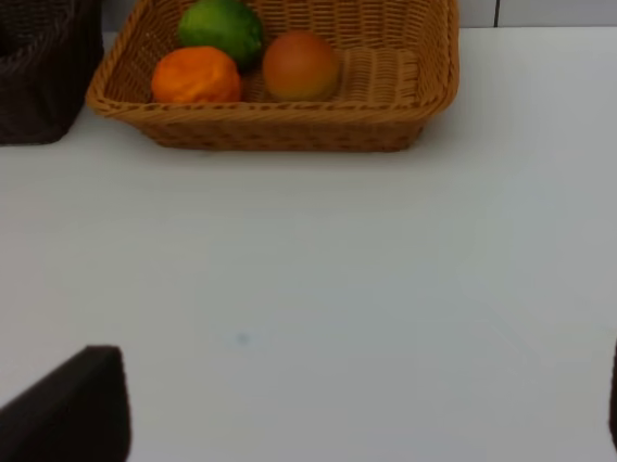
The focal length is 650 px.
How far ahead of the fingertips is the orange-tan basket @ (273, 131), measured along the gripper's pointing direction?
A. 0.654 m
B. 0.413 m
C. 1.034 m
B.
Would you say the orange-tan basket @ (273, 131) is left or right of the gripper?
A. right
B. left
B.
